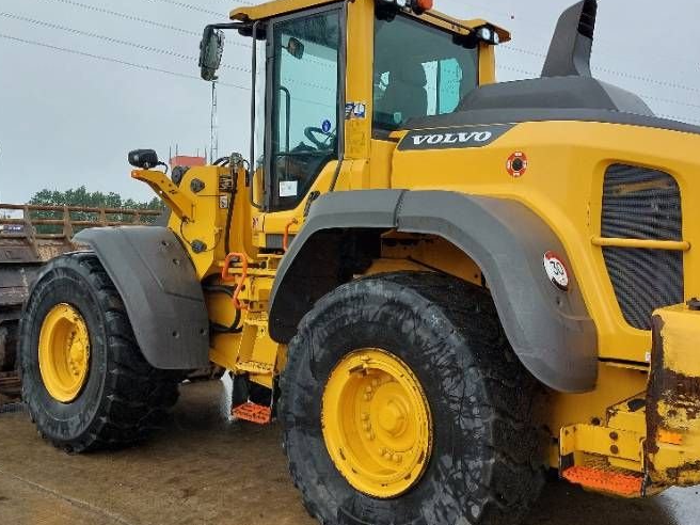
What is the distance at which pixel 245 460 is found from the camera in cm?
472

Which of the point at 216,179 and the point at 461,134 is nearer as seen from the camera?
the point at 461,134

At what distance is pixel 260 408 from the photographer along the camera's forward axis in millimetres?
4299

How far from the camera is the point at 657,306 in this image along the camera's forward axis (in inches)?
118

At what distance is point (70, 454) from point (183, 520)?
1.39 m

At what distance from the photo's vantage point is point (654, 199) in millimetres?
3032

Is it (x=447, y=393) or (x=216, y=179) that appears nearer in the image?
(x=447, y=393)

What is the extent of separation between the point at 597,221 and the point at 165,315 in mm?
2516

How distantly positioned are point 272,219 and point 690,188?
2.25 meters

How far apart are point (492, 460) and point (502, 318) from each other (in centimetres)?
51

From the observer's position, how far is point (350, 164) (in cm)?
395

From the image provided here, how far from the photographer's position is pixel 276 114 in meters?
4.46

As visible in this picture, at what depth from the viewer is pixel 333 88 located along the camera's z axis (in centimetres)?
413

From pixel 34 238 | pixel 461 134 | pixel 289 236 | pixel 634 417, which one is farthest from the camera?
pixel 34 238

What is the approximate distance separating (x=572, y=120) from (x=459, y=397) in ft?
3.98

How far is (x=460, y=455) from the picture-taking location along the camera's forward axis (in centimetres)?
296

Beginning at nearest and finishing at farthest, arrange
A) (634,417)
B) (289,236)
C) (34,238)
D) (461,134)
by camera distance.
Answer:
(634,417) < (461,134) < (289,236) < (34,238)

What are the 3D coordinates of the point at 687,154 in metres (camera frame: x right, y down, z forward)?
(1.28, -0.41, 2.99)

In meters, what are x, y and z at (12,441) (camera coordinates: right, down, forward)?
(-2.08, 1.10, 5.09)

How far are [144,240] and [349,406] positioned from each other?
1976mm

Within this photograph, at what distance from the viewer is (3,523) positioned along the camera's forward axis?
373cm

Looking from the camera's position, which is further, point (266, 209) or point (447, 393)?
point (266, 209)

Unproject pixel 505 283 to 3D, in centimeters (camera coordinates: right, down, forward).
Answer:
(56, 7, 288)
